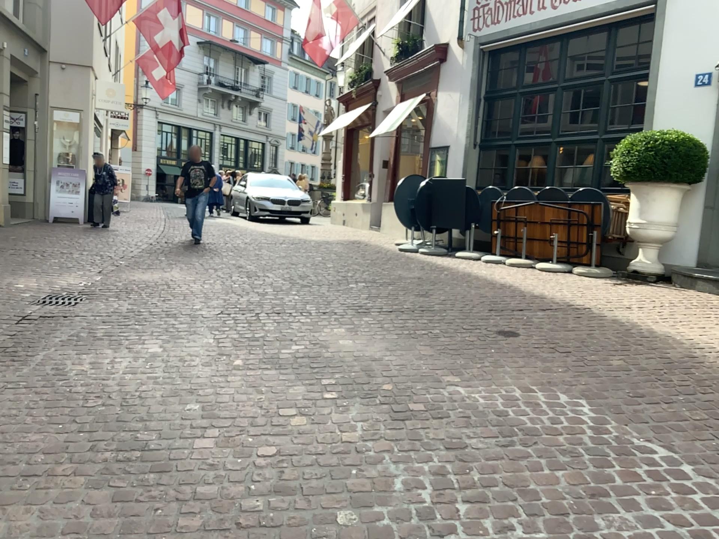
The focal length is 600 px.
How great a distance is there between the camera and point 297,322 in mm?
4801

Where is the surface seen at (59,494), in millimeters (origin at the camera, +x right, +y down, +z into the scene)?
(-1145, 872, 2338)

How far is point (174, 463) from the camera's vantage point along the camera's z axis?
258 centimetres

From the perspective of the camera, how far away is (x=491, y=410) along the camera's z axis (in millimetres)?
3154

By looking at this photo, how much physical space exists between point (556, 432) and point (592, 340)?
179 cm

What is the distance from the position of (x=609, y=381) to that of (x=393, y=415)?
142 centimetres

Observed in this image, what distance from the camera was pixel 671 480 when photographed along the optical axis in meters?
2.48

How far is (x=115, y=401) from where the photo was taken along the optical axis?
3201 millimetres

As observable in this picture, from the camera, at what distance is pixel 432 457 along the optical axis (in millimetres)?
2648

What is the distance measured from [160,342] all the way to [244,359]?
29.0 inches

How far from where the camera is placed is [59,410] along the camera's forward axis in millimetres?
3074

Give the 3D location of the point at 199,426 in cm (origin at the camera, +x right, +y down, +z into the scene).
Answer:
(-75, 76, 292)

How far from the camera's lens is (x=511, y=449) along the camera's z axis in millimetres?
2730

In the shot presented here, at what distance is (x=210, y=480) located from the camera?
2.46 meters

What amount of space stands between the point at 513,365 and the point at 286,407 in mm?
1565

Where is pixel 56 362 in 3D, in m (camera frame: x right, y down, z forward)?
(-1.86, 0.58, 3.77)

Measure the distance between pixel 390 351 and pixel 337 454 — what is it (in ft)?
5.04
